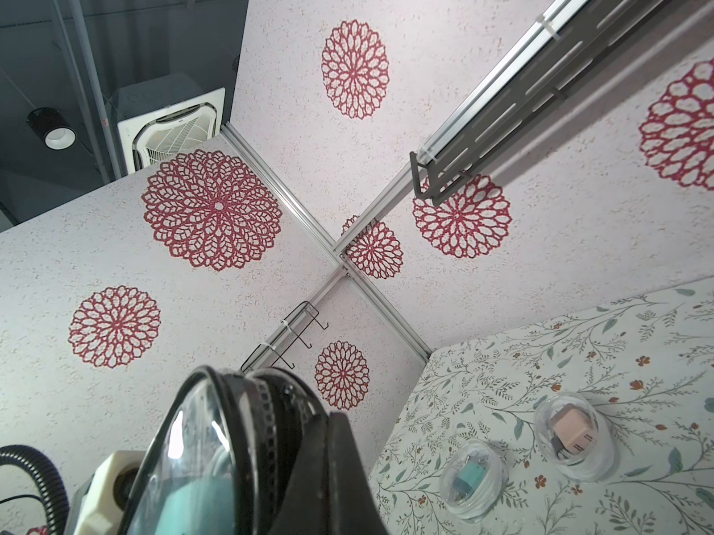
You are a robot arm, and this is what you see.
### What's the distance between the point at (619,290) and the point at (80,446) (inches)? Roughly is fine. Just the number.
41

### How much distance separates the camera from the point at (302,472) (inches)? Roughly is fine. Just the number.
3

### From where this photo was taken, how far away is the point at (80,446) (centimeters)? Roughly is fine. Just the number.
53

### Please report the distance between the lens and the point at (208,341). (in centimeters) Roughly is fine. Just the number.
70

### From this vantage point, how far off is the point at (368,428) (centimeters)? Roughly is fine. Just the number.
83

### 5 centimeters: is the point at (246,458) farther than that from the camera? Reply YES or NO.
YES.

